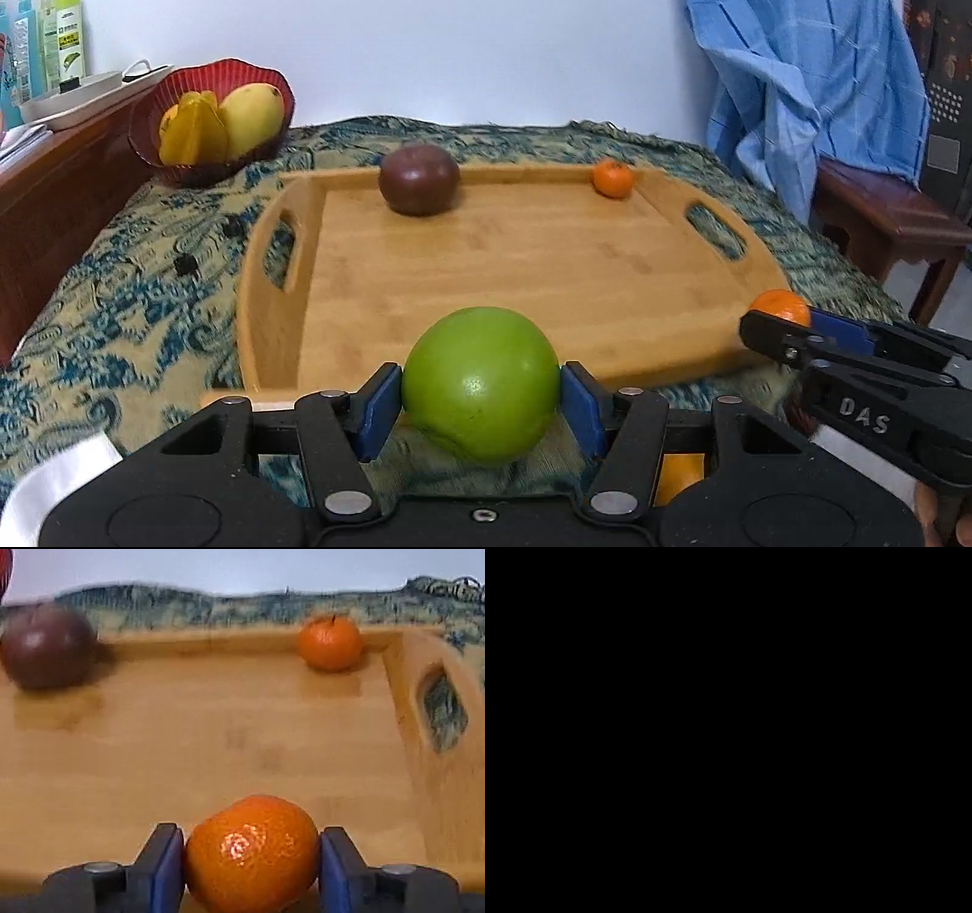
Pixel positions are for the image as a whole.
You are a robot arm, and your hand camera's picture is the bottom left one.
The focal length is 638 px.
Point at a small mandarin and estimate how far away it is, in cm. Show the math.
Location: (251, 854)
Endpoints: (225, 809), (282, 912)
Size in the image = sqrt((282 - 225)^2 + (912 - 809)^2) = 118 px
Actual size ≈ 2.6 cm
Distance = focal length * actual size / size in the image = 638 * 2.6 / 118 = 14.1 cm
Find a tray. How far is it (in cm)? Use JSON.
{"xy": [217, 756], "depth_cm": 30.3}
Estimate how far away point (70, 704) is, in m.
0.373
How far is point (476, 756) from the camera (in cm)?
23.9
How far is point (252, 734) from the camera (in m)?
0.323
